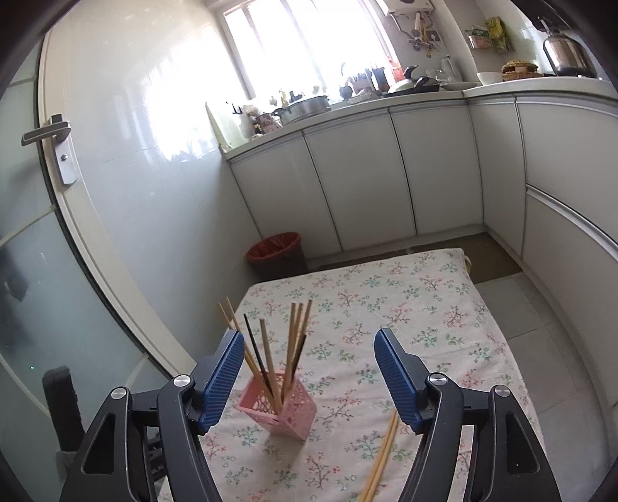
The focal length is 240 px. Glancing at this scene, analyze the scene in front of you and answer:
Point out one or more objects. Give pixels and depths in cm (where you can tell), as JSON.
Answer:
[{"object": "metal lever handle", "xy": [46, 131]}, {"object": "bright window", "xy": [309, 43]}, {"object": "floral-print tablecloth", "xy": [406, 309], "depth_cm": 45.7}]

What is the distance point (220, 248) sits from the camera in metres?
0.902

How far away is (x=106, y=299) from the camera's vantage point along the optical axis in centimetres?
32.7

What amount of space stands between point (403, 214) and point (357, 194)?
9.67 inches

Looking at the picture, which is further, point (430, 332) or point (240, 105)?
point (240, 105)

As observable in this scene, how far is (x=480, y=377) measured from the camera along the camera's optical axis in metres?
0.270

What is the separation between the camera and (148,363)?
39.3 cm

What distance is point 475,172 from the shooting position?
873mm

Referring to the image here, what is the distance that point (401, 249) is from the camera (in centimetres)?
119.1

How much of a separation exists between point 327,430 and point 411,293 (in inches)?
13.06

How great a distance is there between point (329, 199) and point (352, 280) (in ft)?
1.990

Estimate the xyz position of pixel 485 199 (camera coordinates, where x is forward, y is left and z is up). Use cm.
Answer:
(90.3, -87.0, 35.8)

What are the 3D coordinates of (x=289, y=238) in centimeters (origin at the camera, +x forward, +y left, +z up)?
(114.2, 9.9, 15.8)

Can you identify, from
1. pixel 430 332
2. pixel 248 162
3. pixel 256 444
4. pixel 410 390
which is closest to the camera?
pixel 410 390

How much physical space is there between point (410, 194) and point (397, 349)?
42.72 inches

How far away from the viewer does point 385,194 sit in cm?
102.7

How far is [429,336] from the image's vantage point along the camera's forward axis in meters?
0.381

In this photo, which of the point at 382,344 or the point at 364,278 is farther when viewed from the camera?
the point at 364,278
